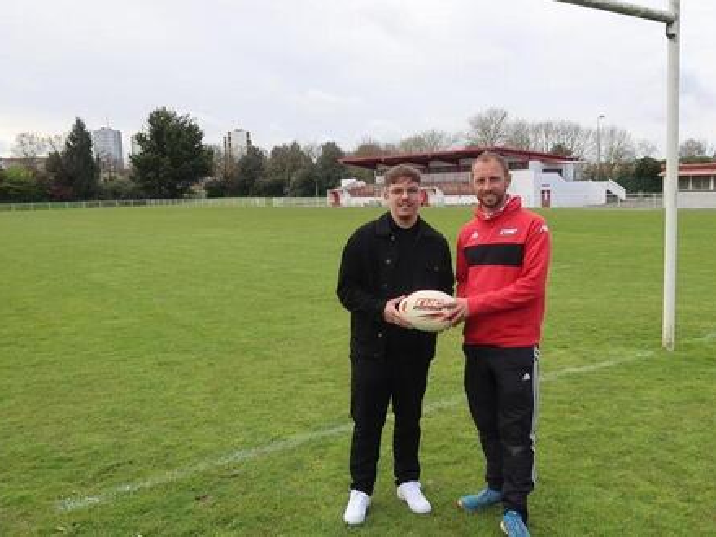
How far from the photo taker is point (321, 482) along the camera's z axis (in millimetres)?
4163

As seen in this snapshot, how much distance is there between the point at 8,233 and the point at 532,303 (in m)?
31.5

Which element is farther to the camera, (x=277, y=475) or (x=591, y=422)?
(x=591, y=422)

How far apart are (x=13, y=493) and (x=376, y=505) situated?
213 centimetres

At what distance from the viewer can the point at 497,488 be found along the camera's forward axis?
3.78m

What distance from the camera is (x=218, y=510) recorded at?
3.83 metres

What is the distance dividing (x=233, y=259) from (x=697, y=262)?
10922mm

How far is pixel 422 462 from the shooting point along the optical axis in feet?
14.6

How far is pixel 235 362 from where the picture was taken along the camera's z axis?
23.6 ft

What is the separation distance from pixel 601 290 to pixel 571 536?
28.2ft

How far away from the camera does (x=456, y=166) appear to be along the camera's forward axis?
78.5 metres

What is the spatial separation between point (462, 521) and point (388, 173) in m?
1.87

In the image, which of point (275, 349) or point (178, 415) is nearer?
point (178, 415)

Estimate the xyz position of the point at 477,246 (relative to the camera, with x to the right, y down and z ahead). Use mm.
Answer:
(623, -114, 3598)

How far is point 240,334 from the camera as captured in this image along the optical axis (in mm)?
8584

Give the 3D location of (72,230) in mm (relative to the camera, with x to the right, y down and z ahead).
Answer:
(-13102, -1755, 32163)

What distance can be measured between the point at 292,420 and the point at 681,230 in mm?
23570

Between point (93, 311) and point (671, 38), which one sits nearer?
point (671, 38)

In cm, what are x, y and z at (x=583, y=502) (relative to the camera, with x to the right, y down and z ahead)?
(124, 129, 380)

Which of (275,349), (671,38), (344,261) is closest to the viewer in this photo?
(344,261)

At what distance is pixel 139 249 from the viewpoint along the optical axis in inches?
830

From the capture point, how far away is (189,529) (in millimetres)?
3611

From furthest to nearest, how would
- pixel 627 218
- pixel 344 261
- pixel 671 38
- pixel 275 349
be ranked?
1. pixel 627 218
2. pixel 275 349
3. pixel 671 38
4. pixel 344 261
